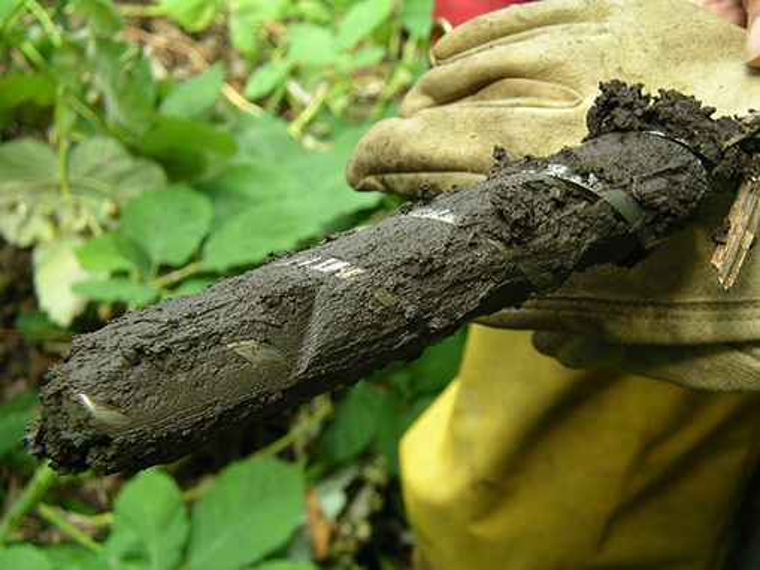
Actual length of the muddy soil core, please.
=> 0.276m
How wide is the muddy soil core where the fingers would close on it?
=> 0.049m
